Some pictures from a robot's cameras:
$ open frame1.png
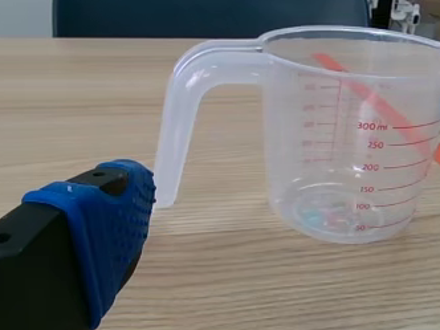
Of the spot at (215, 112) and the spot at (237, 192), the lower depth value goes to the spot at (237, 192).
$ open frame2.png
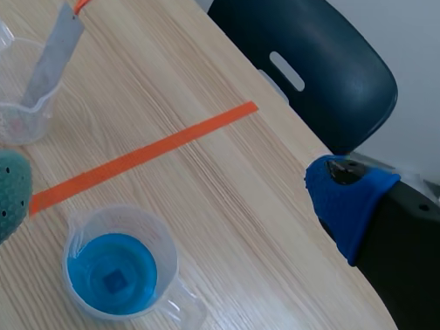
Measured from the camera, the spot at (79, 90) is 0.447 m away.
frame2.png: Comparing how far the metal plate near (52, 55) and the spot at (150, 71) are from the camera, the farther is the spot at (150, 71).
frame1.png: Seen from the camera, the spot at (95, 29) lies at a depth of 0.714 m.
